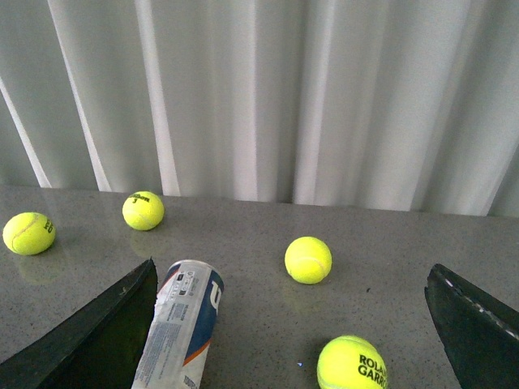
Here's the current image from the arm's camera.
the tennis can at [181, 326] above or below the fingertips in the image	Below.
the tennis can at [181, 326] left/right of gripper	Left.
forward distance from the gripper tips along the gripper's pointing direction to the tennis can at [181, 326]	14 cm.
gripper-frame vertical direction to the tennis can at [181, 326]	Down.
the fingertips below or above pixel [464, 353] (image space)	Above.
